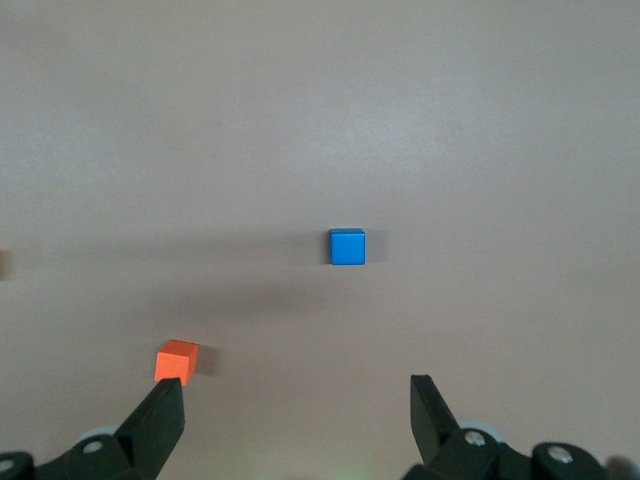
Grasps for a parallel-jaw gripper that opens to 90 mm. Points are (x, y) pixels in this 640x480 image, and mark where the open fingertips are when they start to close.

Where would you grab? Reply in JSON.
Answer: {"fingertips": [[324, 245], [369, 245]]}

